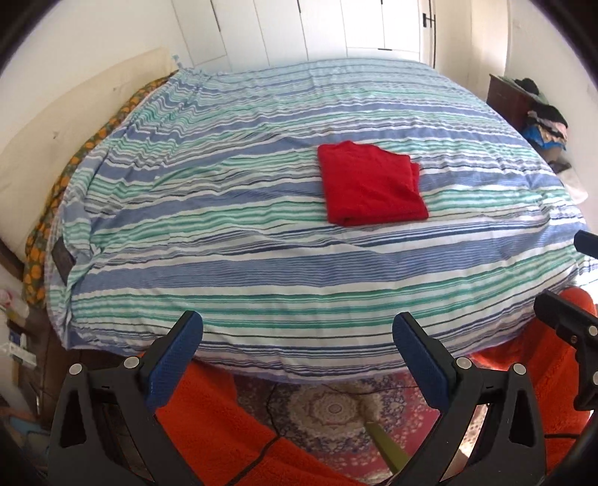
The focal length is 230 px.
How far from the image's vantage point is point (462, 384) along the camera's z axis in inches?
1.98

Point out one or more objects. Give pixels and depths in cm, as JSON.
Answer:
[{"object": "red cloth", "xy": [370, 185], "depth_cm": 40.3}]

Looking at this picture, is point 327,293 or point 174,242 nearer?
point 327,293

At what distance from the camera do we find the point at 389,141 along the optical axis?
51.2 cm

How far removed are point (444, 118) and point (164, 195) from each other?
89.6cm

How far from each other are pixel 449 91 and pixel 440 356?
1219 mm

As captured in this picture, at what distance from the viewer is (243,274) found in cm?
35.0

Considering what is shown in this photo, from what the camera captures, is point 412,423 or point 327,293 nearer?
point 327,293

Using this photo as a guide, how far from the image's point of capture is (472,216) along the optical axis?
341 mm

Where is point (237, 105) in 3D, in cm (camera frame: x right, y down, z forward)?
(-25.2, -60.2, 83.0)

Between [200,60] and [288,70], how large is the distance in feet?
4.444

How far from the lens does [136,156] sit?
61.2 centimetres

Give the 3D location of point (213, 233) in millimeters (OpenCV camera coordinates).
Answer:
(-159, -26, 422)

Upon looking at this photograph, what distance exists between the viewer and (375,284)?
31.0cm

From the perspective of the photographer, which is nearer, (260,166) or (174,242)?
(174,242)

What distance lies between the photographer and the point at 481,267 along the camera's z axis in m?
0.282

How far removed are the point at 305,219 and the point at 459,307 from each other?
0.966 feet

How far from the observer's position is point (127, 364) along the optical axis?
0.200 feet
